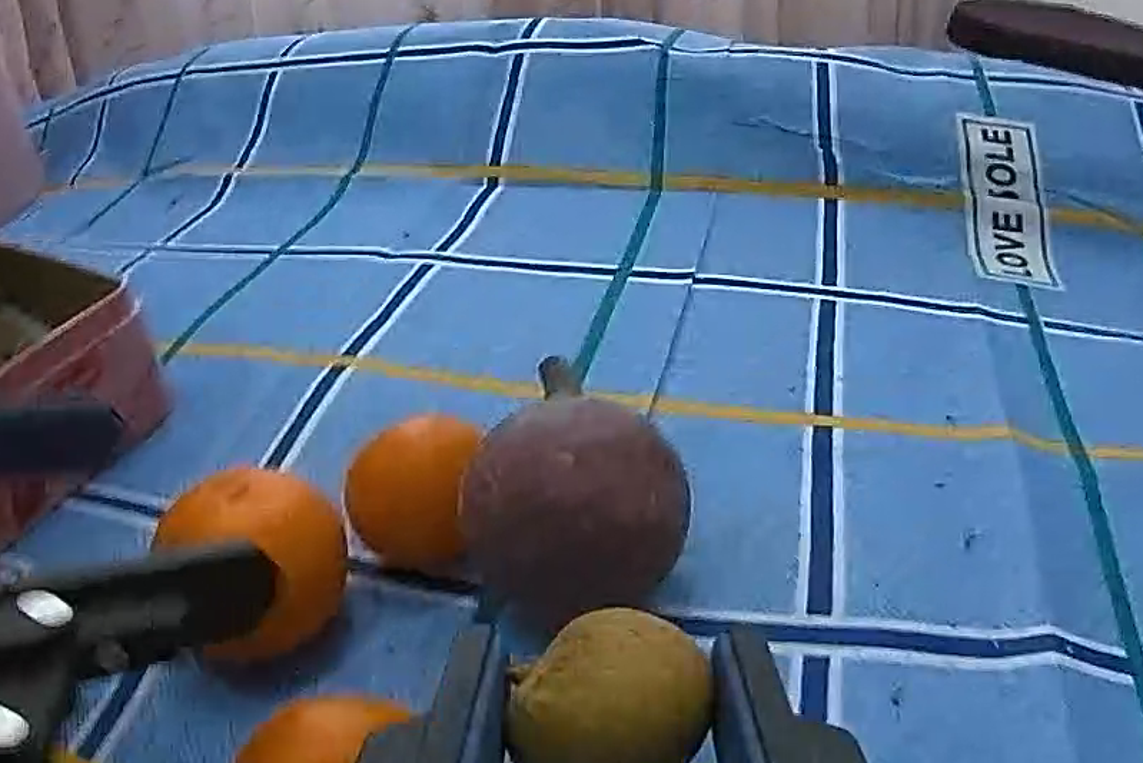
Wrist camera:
<question>in the photo, does the brownish-green round fruit near (611, 715) have to go down or up to get to the purple fruit near (572, 501)?</question>
<answer>up</answer>
<question>Is the brownish-green round fruit near (611, 715) a place that the purple fruit near (572, 501) reaches by moving closer to the camera or farther from the camera?</question>
<answer>closer</answer>
<question>Check this for me: is the purple fruit near (572, 501) narrower than 6 cm? (Y/N)</question>
<answer>Y</answer>
